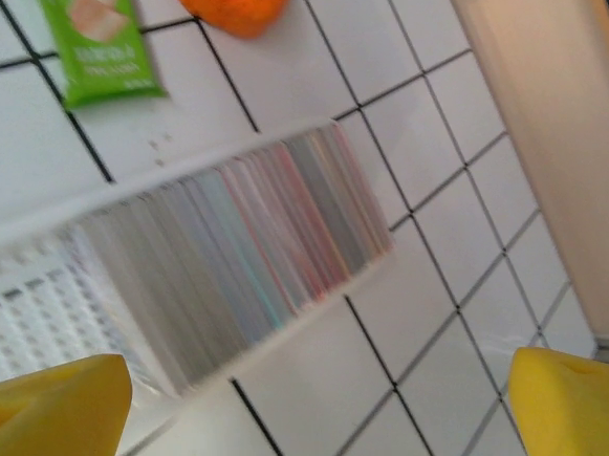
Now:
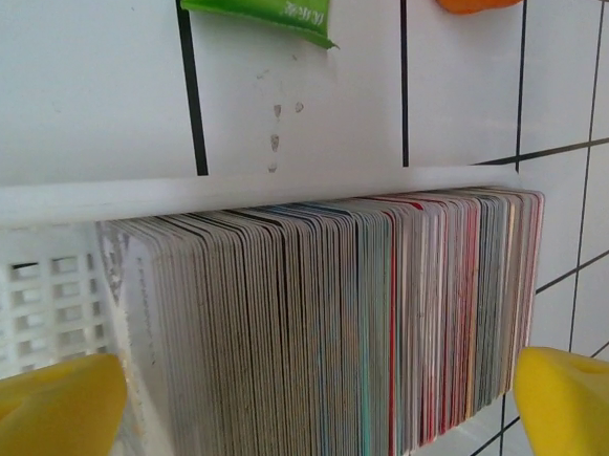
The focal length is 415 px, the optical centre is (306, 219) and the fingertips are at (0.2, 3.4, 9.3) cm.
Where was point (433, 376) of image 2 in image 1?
[300, 253]
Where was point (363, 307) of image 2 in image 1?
[222, 222]
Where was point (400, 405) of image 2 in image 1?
[282, 275]
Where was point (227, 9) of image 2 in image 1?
[93, 101]
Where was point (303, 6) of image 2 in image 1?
[134, 80]
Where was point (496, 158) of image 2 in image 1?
[339, 113]
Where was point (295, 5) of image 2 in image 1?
[129, 81]
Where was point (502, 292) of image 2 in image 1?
[335, 191]
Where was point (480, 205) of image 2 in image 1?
[285, 144]
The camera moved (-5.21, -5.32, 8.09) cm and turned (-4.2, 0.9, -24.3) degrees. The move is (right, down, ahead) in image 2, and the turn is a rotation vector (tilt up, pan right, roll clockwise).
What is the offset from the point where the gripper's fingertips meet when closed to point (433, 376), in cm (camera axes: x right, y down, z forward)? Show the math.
Match in image 1: (300, 253)
Lens distortion: small
Without the rotation = (300, 253) rotated by (4.2, -0.9, 24.3) degrees = (287, 217)
Parallax in y = 217 - 376 = -159 px
Pixels from centre = 217 - 219 = -2 px
Depth = (focal length * move down - pixels from centre * move ahead) / parallax = (415 * (-5.32) - (-2) * 8.09) / (-159) = (-2207.8 - (-16.18)) / (-159) = -2191.62 / (-159) = 13.8 cm
Right of the camera = (x - centre x) * depth / focal length = (433 - 306) * 13.8 / 415 = 4.2 cm
Down from the camera = (y - centre y) * depth / focal length = (376 - 219) * 13.8 / 415 = 5.2 cm
Offset = (right, down, depth) - fingertips = (4.2, 5.2, 13.8) - (0.2, 3.4, 9.3) = (4.0, 1.8, 4.5) cm
Between the fingers? no
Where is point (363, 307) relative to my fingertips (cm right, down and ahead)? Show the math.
Match in image 1: (222, 222)
Lens distortion: small
Without the rotation = (222, 222) rotated by (4.2, -0.9, 24.3) degrees = (228, 156)
Parallax in y = 156 - 307 = -151 px
Pixels from centre = 156 - 219 = -63 px
Depth = (focal length * move down - pixels from centre * move ahead) / parallax = (415 * (-5.32) - (-63) * 8.09) / (-151) = (-2207.8 - (-509.67)) / (-151) = -1698.13 / (-151) = 11.2 cm
Right of the camera = (x - centre x) * depth / focal length = (363 - 306) * 11.2 / 415 = 1.5 cm
Down from the camera = (y - centre y) * depth / focal length = (307 - 219) * 11.2 / 415 = 2.4 cm
Offset = (right, down, depth) - fingertips = (1.5, 2.4, 11.2) - (0.2, 3.4, 9.3) = (1.3, -1.0, 1.9) cm
Between the fingers? no
